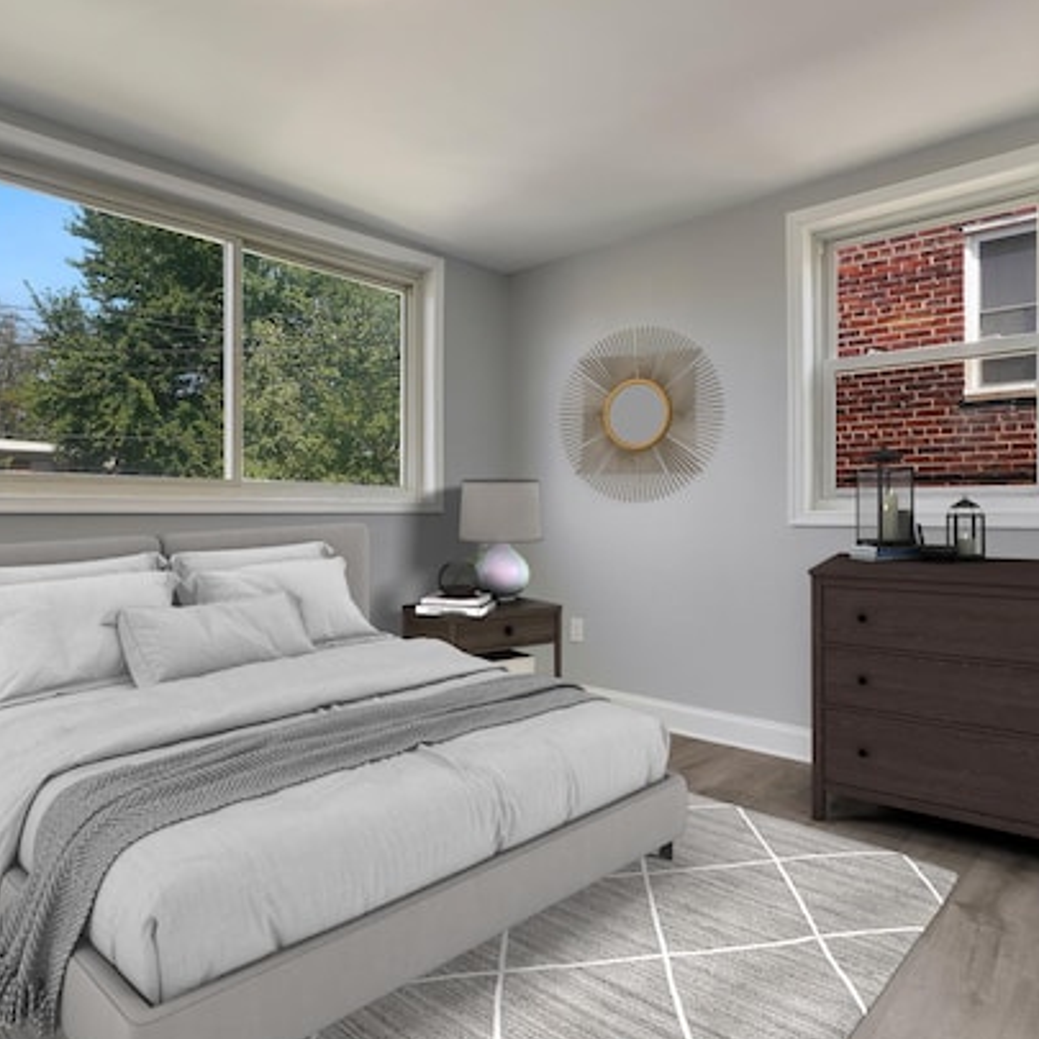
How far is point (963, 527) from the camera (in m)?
3.146
